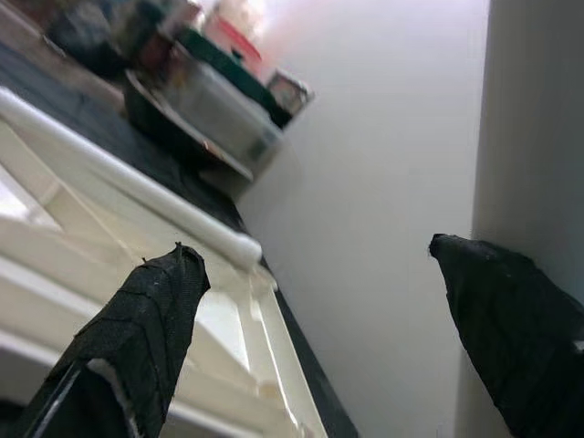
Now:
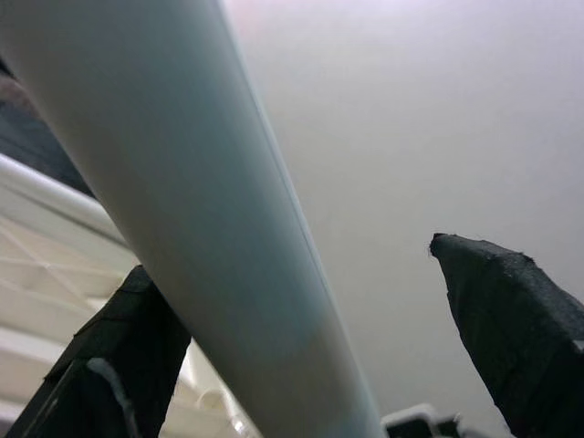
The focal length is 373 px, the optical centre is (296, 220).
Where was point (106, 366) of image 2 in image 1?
on the gripper
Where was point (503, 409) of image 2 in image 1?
on the gripper
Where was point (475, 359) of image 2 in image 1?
on the gripper
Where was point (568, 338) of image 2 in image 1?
on the gripper
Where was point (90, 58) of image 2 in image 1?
moved
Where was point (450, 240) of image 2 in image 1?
on the gripper
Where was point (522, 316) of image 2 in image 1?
on the gripper
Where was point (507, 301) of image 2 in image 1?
on the gripper
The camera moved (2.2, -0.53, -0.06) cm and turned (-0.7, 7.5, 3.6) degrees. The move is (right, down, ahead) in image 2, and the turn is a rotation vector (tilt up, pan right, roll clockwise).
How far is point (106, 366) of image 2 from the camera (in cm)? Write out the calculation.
In image 1: it moves with the camera, so can't triangulate
Depth by eye ~ 6.0 cm
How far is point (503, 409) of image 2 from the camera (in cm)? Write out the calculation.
In image 1: it moves with the camera, so can't triangulate
Depth by eye ~ 7.3 cm
